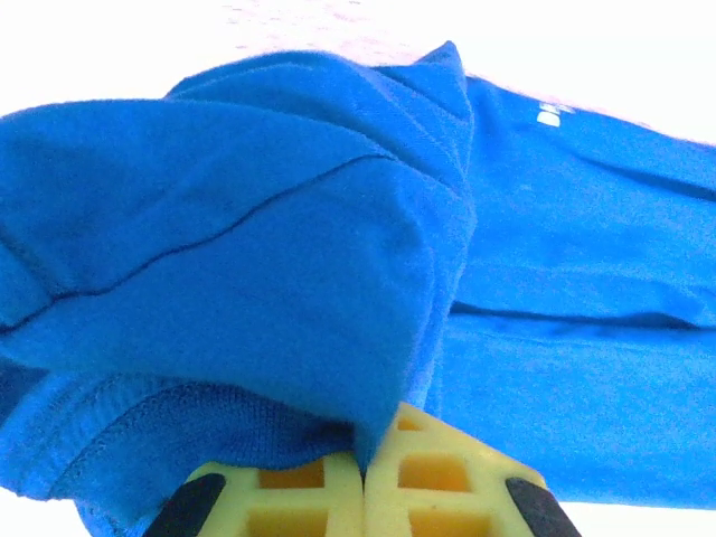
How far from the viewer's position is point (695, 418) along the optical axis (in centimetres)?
26.1

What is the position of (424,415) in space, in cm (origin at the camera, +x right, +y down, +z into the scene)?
(1.3, 2.8, 8.4)

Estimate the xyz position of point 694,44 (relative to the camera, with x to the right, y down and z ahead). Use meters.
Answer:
(0.195, -0.130, 0.251)

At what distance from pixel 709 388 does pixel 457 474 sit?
27.4 cm

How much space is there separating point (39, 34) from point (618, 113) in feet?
1.084

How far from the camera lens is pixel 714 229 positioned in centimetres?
24.9

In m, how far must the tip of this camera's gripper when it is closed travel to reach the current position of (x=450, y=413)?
0.184

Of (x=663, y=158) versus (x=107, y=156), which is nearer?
(x=107, y=156)

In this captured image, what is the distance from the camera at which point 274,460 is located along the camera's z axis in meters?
0.069

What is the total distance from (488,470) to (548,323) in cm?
21.2

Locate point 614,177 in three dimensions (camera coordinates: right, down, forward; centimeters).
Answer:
(14.8, -5.2, 24.9)

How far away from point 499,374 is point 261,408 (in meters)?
0.218

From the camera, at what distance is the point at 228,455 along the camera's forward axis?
0.069 meters

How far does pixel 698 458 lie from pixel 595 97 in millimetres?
226

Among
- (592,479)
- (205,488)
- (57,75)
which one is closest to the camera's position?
(205,488)

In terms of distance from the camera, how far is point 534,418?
261 mm

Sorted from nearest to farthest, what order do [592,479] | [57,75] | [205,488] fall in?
[205,488]
[57,75]
[592,479]

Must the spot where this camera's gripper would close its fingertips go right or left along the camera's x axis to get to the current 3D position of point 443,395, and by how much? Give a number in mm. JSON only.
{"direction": "right", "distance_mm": 50}

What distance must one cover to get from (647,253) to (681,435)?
0.115 m

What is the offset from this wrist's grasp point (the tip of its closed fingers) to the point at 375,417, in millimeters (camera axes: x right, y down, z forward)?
(2, -10, -22)

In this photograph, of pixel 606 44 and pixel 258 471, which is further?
pixel 606 44

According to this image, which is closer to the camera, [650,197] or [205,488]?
[205,488]

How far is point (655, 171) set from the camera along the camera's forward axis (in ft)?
0.811

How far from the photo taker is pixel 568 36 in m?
0.248

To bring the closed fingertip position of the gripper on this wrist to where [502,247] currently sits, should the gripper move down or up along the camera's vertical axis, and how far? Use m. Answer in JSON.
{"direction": "up", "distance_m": 0.046}

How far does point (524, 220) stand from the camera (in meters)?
0.247

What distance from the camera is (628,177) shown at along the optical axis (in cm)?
25.0
